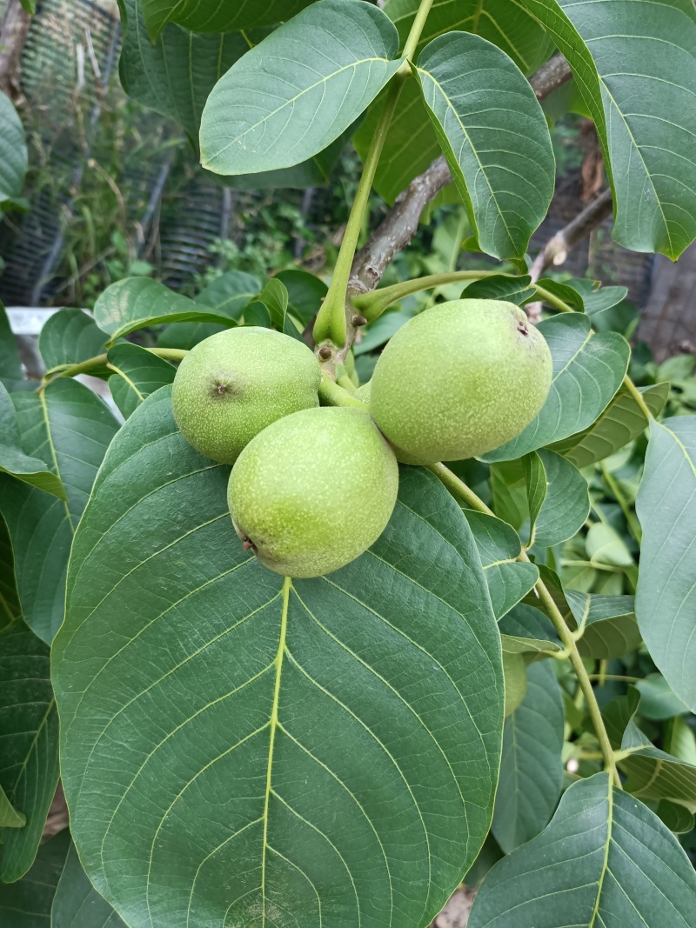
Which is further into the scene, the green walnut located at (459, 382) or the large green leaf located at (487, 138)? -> the large green leaf
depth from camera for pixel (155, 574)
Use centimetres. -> 24.7 cm
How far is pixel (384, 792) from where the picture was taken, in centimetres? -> 24.5 cm
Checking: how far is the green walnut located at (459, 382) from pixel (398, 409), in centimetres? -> 1.8 cm
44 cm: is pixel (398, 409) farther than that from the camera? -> nope
